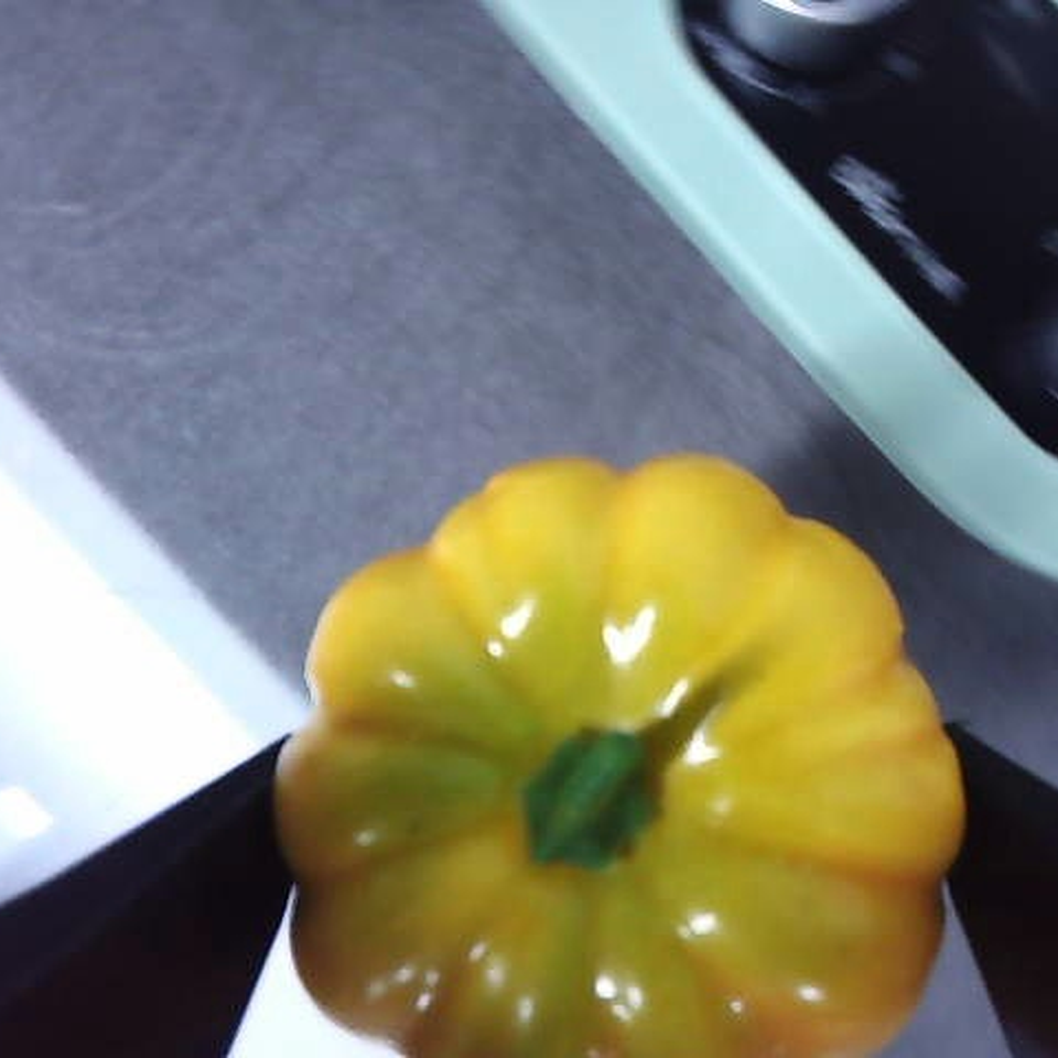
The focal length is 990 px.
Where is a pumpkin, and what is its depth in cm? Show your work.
Location: (624, 750)
Edges: (281, 757), (955, 757)
Apparent size = 955 - 281 = 674 px
True size ≈ 6.7 cm
Distance = focal length · true size / apparent size = 990 · 6.7 / 674 = 9.8 cm
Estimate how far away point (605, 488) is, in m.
0.106
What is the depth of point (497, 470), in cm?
24.2
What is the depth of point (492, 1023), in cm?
8.4
